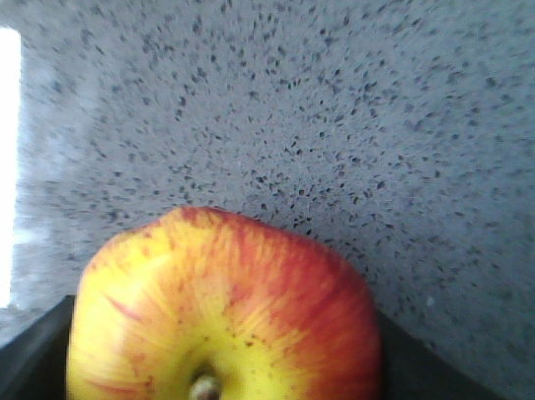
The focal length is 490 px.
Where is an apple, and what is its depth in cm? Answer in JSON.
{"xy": [224, 347], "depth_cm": 9.6}
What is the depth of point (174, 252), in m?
0.09
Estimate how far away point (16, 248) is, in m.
0.18
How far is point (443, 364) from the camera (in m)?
0.09
